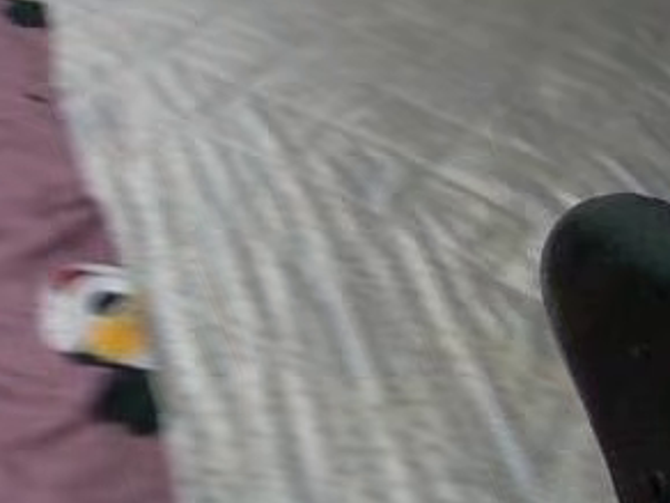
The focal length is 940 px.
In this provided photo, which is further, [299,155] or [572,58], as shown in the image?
[572,58]

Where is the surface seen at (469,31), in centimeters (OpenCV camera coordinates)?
(14.9, -25.1, 108.1)

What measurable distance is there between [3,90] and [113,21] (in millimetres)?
198

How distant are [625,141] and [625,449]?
3.008 feet

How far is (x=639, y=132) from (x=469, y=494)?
21.22 inches

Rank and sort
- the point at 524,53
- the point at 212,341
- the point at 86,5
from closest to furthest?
the point at 212,341
the point at 86,5
the point at 524,53

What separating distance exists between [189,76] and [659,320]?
0.81 metres

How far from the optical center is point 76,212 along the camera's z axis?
639mm

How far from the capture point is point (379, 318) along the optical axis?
669mm

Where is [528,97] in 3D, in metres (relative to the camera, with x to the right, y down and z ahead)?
(0.194, -0.158, 0.987)

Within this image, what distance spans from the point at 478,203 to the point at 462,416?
0.25 m

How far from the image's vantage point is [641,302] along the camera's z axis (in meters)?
0.09

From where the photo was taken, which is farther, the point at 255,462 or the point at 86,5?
the point at 86,5

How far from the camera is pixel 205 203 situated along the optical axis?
0.72 m

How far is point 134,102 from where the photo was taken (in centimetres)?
79.9

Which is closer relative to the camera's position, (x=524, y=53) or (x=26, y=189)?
(x=26, y=189)

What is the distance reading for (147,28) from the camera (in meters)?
0.91

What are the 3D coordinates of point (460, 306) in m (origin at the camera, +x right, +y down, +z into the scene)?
(0.088, 0.039, 0.704)

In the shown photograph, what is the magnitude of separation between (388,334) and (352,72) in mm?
366

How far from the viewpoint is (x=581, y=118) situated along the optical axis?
3.226 feet

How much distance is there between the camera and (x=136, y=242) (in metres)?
0.66

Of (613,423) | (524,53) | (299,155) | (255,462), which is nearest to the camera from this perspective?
(613,423)

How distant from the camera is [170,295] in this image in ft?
2.08
